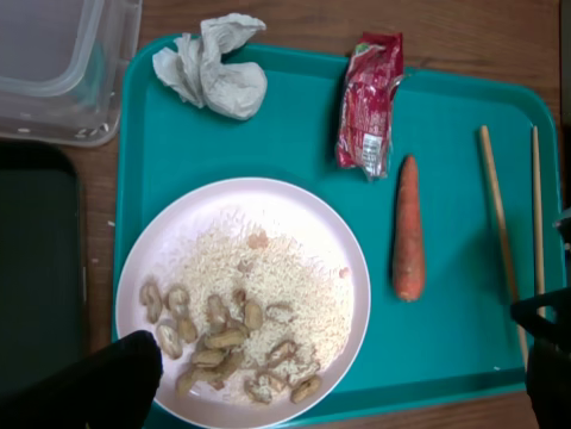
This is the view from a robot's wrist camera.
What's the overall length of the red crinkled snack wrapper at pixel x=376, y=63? 11.7 cm.
